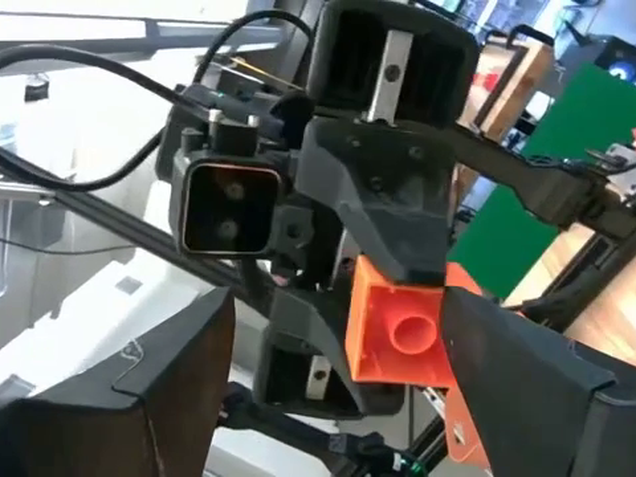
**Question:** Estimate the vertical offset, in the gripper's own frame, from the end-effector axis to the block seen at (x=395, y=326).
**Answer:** In the wrist view, the vertical jog that puts the tool tip in line with the block seen at (x=395, y=326) is 0.007 metres down.

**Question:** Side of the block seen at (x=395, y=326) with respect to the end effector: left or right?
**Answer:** In this image, the block seen at (x=395, y=326) sits on the gripper's right.

